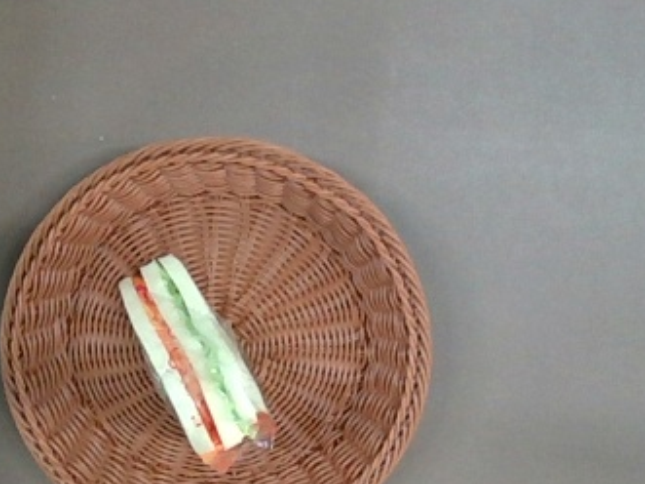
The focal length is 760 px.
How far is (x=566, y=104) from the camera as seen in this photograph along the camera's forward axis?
56.5cm

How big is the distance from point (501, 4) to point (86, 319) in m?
0.364

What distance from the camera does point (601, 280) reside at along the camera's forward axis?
580 millimetres

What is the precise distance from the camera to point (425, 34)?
21.72 inches

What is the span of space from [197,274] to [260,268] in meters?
0.045

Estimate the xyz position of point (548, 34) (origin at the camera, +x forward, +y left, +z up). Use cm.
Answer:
(55.9, -15.3, 14.1)

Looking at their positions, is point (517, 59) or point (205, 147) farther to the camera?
point (517, 59)

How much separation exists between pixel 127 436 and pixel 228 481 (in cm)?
8.4

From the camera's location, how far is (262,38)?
0.542 m

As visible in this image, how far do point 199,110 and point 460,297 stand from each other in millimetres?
234

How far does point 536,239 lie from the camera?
0.573m

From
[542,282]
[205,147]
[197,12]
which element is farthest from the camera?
[542,282]

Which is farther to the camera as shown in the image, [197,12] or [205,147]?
[197,12]

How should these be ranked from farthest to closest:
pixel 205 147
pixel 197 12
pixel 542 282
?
pixel 542 282 > pixel 197 12 > pixel 205 147

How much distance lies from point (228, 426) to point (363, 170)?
0.704ft

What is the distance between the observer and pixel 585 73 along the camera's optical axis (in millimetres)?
564

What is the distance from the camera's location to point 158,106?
539 millimetres

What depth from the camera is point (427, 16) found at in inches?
21.67

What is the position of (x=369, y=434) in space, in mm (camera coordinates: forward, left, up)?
(542, -33, -138)

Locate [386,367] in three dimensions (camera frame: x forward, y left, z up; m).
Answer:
(0.541, -0.045, -0.090)

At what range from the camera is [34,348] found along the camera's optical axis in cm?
50.7

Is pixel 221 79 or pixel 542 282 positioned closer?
pixel 221 79

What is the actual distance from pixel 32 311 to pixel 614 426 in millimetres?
440
